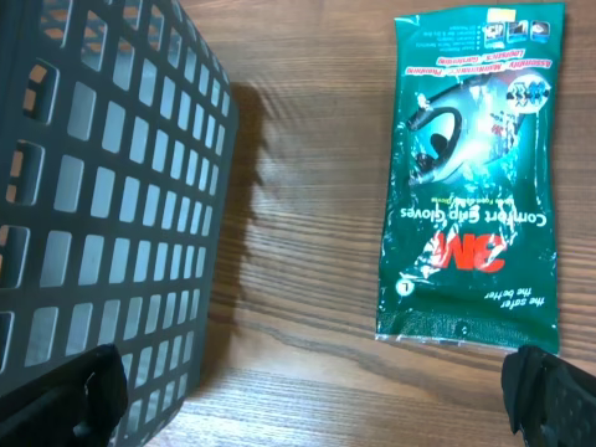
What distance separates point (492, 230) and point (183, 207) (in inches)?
9.70

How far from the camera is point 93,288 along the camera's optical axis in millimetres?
222

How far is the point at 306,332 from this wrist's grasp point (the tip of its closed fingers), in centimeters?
28.7

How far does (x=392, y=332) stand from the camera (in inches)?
13.18

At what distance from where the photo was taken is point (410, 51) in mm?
361

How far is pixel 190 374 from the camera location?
367 millimetres

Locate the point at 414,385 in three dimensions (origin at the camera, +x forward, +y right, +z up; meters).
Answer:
(0.340, 0.100, -0.139)

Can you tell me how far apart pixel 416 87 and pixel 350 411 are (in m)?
0.295

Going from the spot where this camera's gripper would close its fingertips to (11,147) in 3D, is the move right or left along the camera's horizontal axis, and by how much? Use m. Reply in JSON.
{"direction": "left", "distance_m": 0.117}

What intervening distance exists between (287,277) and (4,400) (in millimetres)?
321

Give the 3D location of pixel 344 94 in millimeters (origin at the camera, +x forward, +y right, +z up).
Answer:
(392, 46, 125)

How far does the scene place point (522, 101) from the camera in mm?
322

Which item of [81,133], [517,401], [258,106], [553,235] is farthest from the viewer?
[258,106]

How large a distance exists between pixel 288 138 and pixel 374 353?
22.0 centimetres

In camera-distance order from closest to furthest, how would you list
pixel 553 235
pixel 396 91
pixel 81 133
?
1. pixel 81 133
2. pixel 553 235
3. pixel 396 91

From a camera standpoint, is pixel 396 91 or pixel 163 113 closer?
pixel 163 113

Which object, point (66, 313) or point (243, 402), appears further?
point (243, 402)

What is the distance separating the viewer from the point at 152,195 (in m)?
0.269

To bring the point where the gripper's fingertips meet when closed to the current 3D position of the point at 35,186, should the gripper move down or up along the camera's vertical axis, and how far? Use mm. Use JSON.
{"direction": "up", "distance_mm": 50}

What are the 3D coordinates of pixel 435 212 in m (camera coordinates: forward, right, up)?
(0.337, 0.117, 0.009)

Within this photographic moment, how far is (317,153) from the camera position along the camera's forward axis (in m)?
0.392

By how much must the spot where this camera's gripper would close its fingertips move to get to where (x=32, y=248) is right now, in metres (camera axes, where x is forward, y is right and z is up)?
(0.085, -0.119, 0.023)

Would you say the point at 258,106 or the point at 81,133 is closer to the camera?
the point at 81,133

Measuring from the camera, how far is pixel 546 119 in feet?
1.037

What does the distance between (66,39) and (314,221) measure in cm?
24.7

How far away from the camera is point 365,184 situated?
37.4 cm

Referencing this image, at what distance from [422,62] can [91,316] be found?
1.067 ft
